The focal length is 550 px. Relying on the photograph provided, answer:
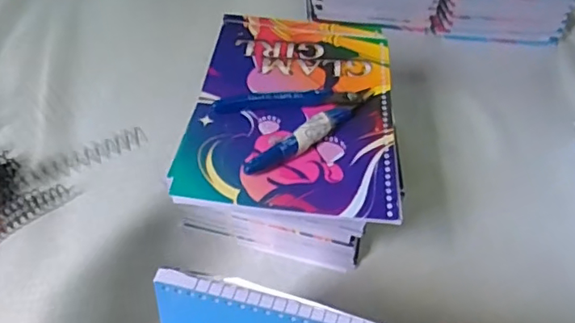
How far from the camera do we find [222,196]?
354mm

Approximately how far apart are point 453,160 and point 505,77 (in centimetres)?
18.1

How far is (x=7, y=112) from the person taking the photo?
544 mm

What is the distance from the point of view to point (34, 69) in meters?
0.597

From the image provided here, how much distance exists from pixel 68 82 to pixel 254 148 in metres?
0.300

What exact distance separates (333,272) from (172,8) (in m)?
0.428

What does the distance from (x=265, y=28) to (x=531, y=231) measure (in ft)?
0.966

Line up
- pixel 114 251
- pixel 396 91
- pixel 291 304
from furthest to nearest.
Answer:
pixel 396 91 → pixel 114 251 → pixel 291 304

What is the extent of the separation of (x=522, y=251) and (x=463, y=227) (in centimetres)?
5.2

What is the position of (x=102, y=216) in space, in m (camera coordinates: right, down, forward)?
(-0.154, 0.046, 0.468)

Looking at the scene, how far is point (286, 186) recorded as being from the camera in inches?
14.22

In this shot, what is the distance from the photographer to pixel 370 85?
430 mm

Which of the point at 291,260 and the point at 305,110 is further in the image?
the point at 291,260

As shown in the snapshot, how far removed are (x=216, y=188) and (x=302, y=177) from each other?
57 millimetres

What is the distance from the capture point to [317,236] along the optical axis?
433 mm

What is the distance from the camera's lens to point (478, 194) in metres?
0.514

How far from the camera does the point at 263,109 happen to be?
40.3 cm

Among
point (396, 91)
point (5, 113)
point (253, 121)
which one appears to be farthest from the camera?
point (396, 91)

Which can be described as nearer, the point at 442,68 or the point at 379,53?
the point at 379,53

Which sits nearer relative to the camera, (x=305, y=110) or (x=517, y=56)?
(x=305, y=110)

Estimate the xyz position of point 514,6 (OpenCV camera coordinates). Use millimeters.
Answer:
(274, -188, 652)

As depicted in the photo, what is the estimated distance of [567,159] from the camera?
21.00 inches

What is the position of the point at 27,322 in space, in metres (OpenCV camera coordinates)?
(-0.183, 0.113, 0.401)
